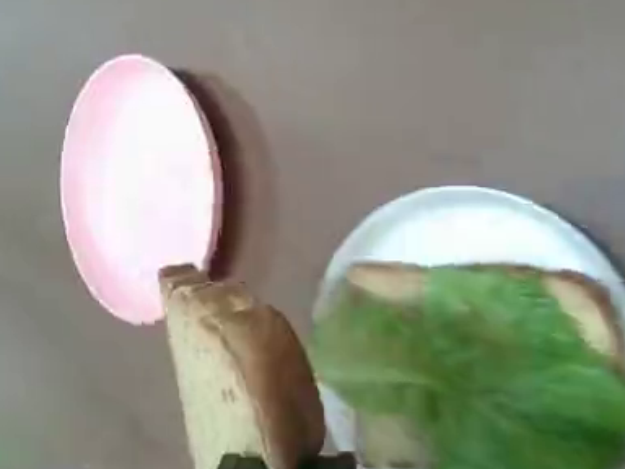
the white plate at <430, 225> distance from lens: 332 mm
the spot at <207, 145> distance from lens: 417 mm
the spot at <168, 230> distance from lens: 485 mm
